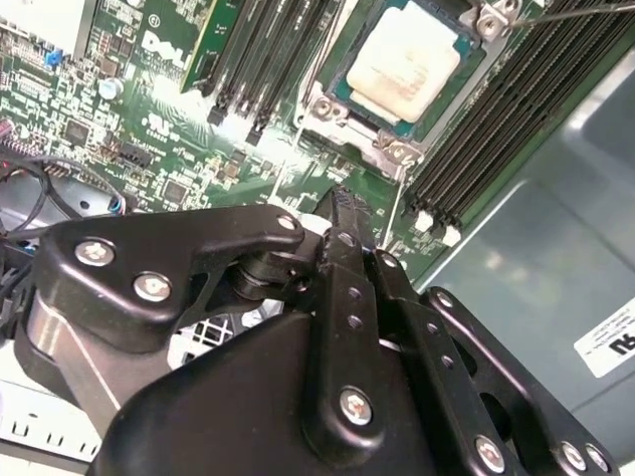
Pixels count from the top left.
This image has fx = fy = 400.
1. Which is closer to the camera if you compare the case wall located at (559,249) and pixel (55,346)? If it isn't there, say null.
pixel (55,346)
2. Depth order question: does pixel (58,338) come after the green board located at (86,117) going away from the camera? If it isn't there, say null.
no
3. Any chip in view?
yes
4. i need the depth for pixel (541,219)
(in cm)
19.7 cm
